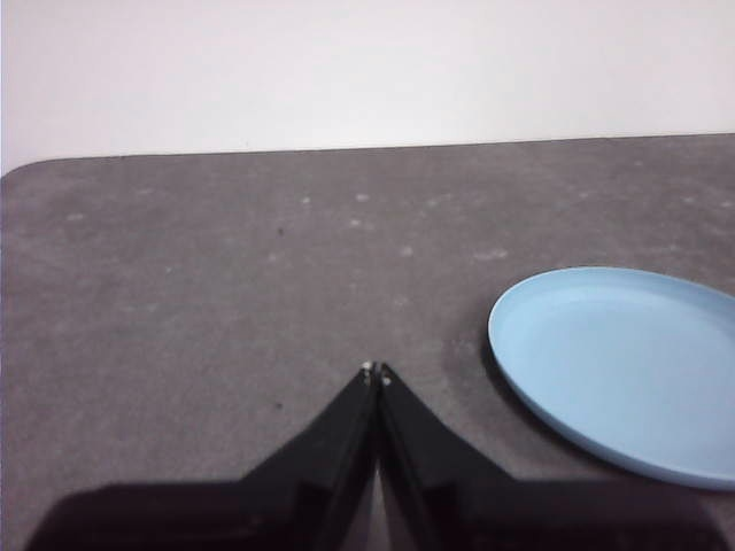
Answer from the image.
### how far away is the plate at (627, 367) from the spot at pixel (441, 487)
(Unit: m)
Somewhere around 0.320 meters.

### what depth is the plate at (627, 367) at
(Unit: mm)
Around 342 millimeters.

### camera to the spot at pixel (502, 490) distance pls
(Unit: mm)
I'd say 56 millimeters.

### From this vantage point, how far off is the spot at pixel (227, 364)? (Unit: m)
The depth is 0.345 meters.

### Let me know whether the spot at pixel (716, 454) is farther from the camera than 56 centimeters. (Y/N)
N

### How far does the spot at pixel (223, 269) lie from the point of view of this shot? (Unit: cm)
Roughly 45.7 centimeters from the viewpoint.

